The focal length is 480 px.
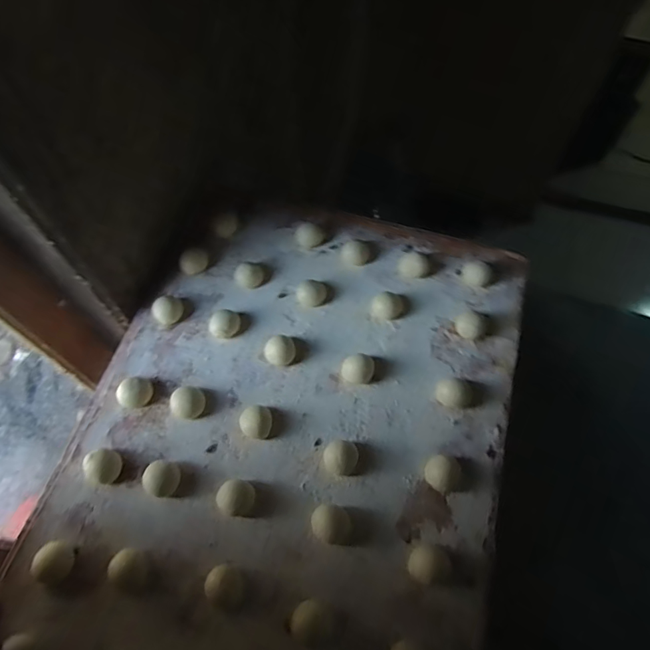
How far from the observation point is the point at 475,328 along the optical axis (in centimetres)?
54.5

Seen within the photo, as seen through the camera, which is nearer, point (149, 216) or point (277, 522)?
point (277, 522)

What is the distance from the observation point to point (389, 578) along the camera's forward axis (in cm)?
44.2

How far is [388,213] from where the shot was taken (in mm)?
1443

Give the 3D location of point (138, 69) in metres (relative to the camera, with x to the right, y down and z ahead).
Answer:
(-0.191, -0.261, 0.489)

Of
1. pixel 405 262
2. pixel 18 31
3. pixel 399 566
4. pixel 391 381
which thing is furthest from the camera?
pixel 405 262

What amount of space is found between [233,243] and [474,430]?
358 millimetres

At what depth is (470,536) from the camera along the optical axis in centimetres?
45.7

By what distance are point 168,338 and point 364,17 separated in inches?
40.45

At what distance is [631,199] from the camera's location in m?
1.83

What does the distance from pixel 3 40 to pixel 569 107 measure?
134.3 cm

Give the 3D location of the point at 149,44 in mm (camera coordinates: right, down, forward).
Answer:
(-182, -292, 498)

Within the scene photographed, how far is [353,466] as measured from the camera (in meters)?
0.47

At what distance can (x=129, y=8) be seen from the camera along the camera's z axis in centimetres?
45.4

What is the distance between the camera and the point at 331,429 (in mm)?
499

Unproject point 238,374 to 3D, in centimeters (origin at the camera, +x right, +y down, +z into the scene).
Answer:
(-9.5, 5.5, 52.7)

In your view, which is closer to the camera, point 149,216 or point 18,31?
point 18,31

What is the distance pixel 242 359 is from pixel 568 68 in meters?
1.19

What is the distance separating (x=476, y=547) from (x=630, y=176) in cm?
183.1

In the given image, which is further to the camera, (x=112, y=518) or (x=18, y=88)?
(x=112, y=518)

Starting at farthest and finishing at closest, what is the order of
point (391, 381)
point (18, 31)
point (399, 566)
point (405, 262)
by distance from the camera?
point (405, 262) → point (391, 381) → point (399, 566) → point (18, 31)

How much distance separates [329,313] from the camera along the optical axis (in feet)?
1.86

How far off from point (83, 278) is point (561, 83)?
1.26m
